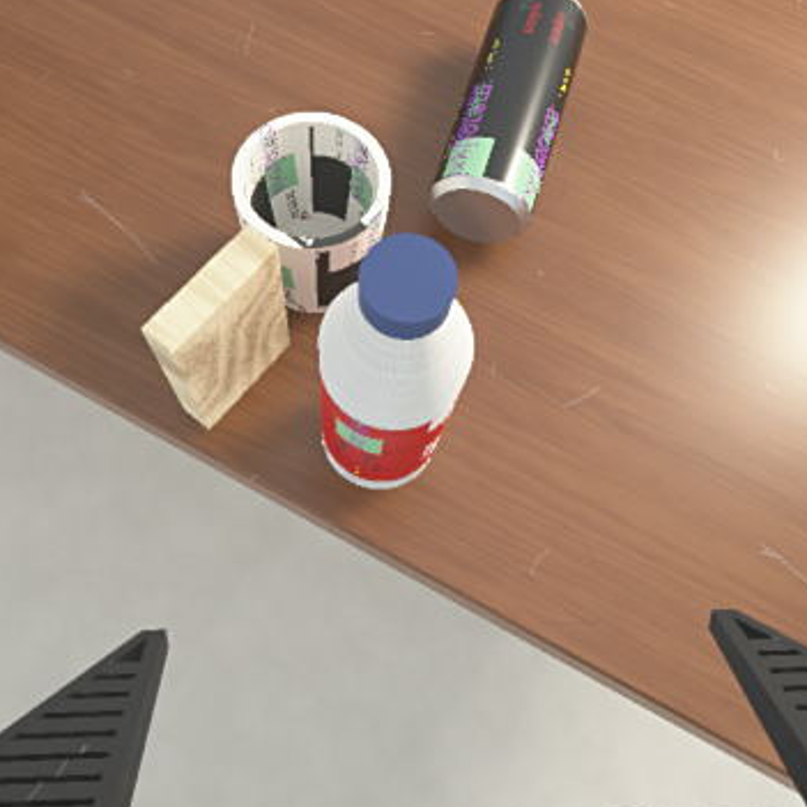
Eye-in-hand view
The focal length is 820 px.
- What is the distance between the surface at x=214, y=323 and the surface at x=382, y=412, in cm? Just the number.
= 8
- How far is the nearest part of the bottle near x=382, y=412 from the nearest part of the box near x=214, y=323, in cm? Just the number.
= 4
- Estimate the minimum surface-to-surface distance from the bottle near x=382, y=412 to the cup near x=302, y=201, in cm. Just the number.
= 4
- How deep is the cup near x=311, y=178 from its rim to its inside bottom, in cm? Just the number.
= 7
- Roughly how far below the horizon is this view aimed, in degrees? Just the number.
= 71
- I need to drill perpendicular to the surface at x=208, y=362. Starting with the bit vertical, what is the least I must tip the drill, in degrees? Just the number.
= 90
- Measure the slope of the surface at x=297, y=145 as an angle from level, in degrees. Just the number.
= 88
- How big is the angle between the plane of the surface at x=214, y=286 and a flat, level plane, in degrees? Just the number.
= 1
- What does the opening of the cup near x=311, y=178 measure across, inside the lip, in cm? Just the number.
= 6
